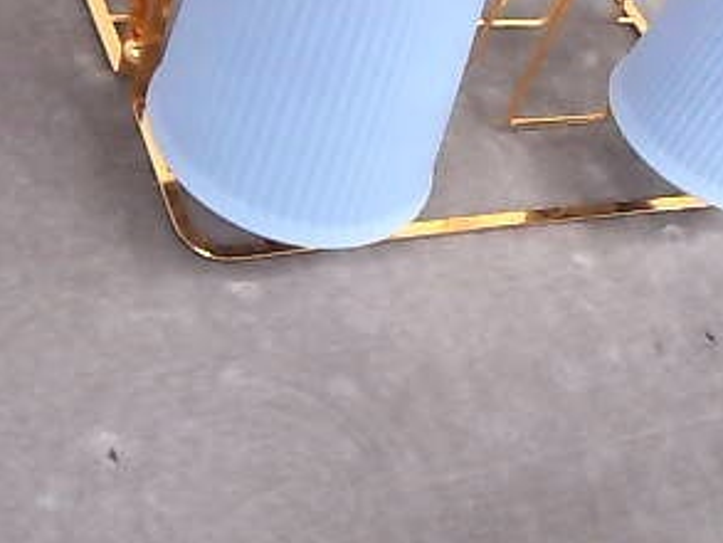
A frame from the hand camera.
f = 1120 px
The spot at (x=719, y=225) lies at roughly 0.436 meters from the camera.
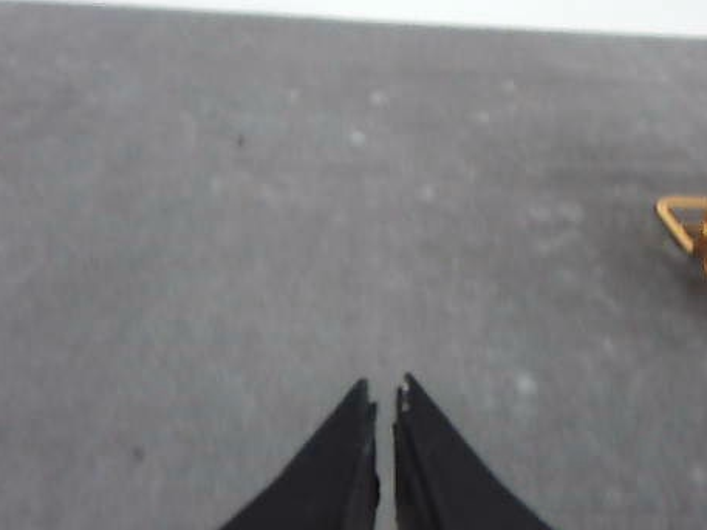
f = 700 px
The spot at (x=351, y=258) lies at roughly 0.358 meters from the camera.
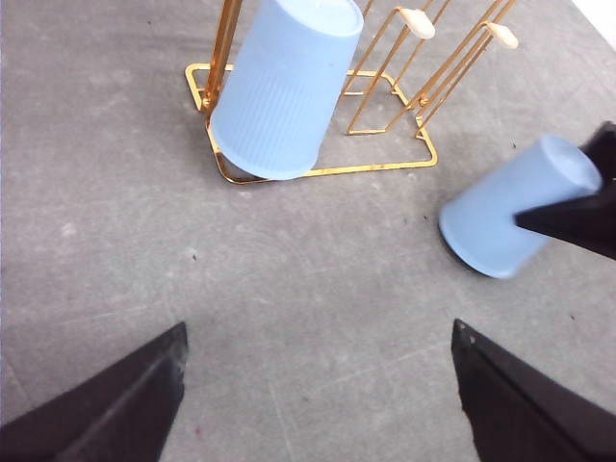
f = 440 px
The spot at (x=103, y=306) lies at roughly 0.266 meters from the camera.
